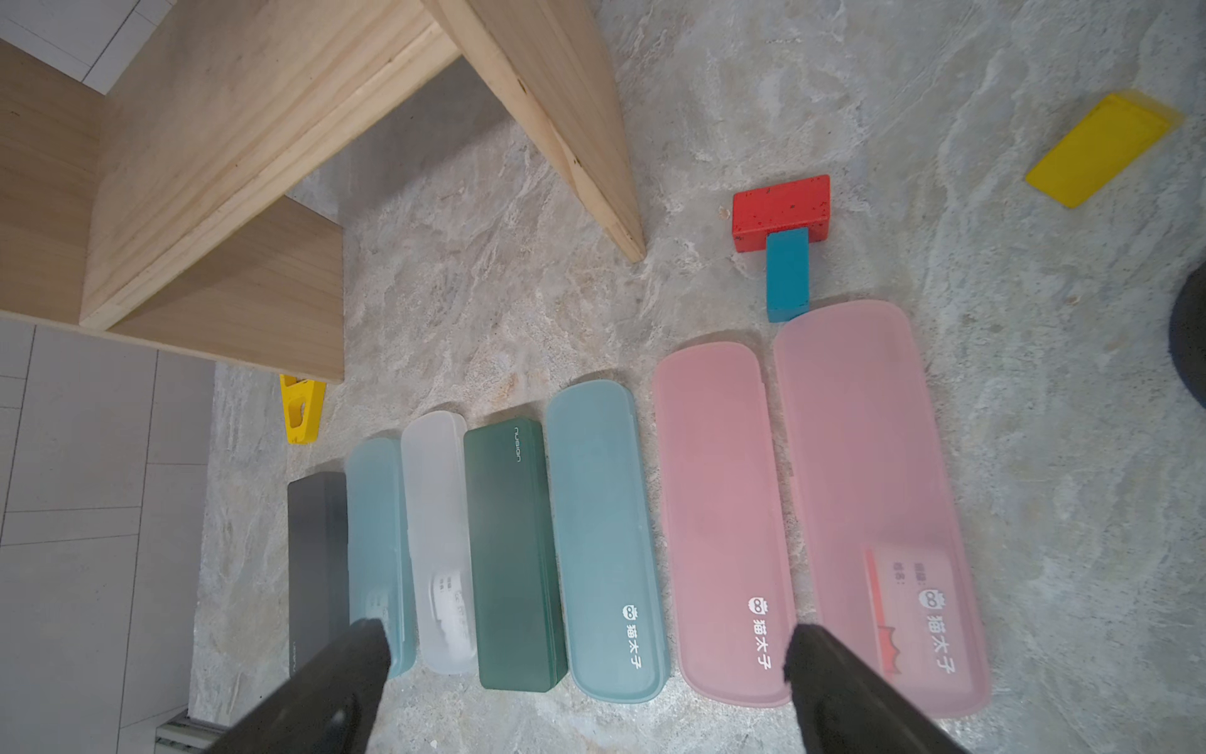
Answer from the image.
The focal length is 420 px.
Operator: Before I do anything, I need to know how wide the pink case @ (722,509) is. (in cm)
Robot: Maybe 8.0 cm.
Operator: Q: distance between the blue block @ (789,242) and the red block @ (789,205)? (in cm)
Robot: They're about 2.2 cm apart.
